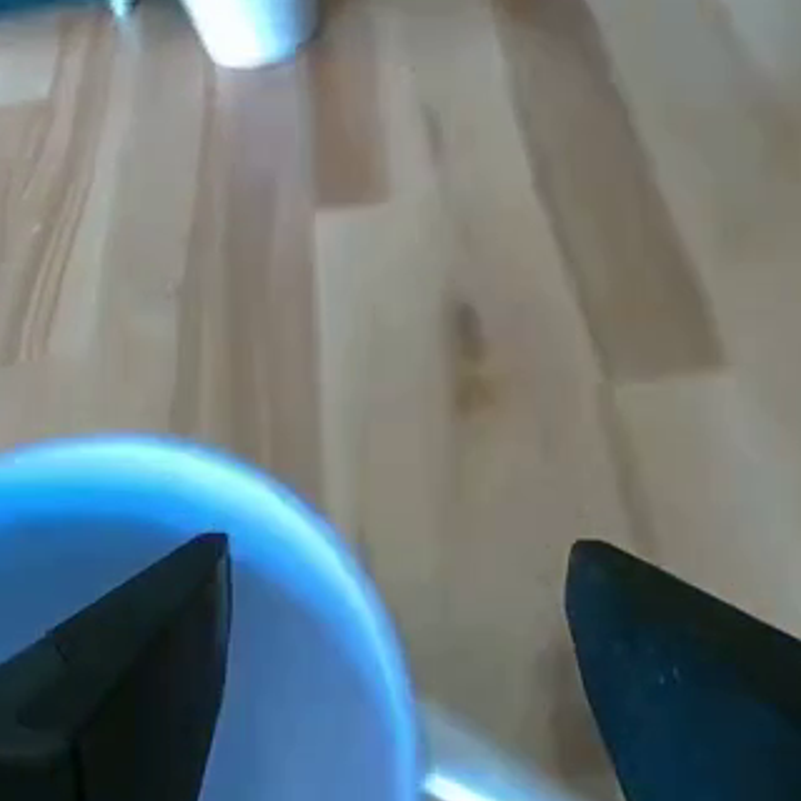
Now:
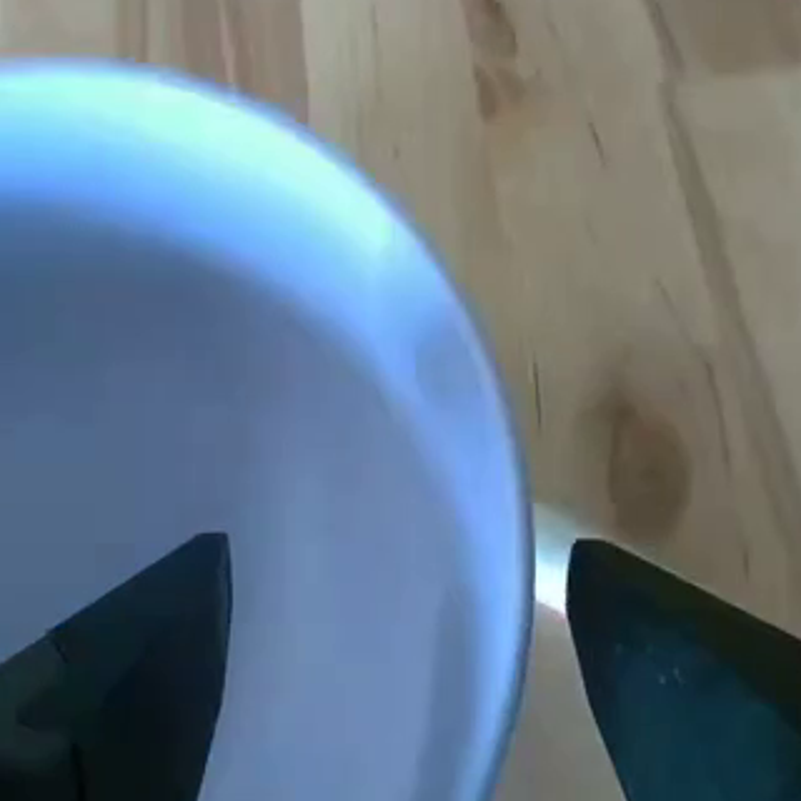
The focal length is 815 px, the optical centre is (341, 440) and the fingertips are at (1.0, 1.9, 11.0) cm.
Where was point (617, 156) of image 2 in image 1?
[562, 447]
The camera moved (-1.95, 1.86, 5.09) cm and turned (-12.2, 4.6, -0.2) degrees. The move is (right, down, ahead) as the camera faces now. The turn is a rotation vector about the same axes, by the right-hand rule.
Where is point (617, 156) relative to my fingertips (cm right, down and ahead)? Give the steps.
Same point in image 1: (562, 447)
Lens distortion: small
Without the rotation = (562, 447) rotated by (12.2, -4.6, 0.2) degrees = (497, 273)
Parallax in x = 497 - 617 = -120 px
Pixels from centre = 497 - 341 = 156 px
Depth = (focal length * move right - pixels from centre * move ahead) / parallax = (815 * (-1.95) - 156 * 5.09) / (-120) = (-1589.25 - 794.04) / (-120) = -2383.29 / (-120) = 19.9 cm
Right of the camera = (x - centre x) * depth / focal length = (617 - 341) * 19.9 / 815 = 6.7 cm
Down from the camera = (y - centre y) * depth / focal length = (156 - 440) * 19.9 / 815 = -6.9 cm
Offset = (right, down, depth) - fingertips = (6.7, -6.9, 19.9) - (1.0, 1.9, 11.0) = (5.7, -8.8, 8.9) cm
Would closing now pinch that exact spot? no
